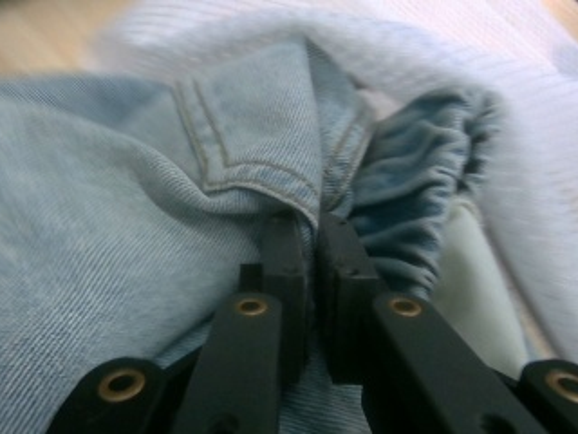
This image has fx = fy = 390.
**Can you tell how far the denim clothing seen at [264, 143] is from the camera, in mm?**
101mm

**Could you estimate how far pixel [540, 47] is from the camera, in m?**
0.304m

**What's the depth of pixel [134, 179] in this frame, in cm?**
9.7cm

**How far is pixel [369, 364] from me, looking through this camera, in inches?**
2.9in

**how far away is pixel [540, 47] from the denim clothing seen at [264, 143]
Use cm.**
30.2cm

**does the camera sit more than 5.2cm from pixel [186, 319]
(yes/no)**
yes

